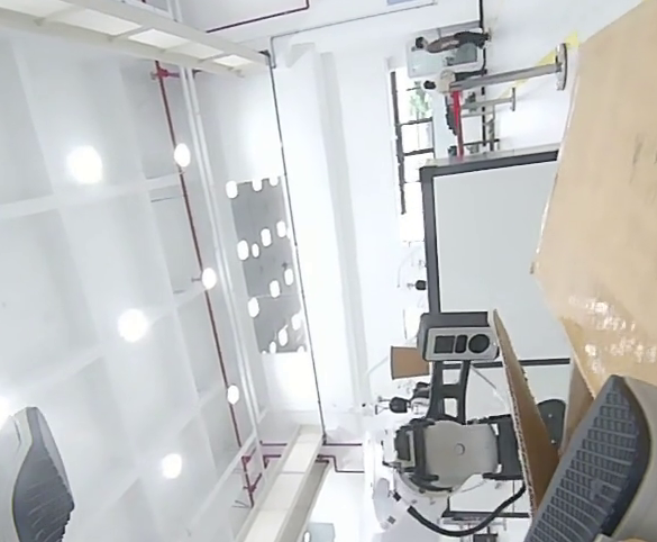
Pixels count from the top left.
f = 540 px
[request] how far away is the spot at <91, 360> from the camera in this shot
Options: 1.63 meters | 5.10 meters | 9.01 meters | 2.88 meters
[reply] 5.10 meters
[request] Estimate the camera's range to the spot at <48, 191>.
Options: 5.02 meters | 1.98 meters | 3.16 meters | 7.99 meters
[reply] 5.02 meters
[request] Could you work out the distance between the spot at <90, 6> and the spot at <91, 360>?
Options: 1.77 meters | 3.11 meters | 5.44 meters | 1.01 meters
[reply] 3.11 meters
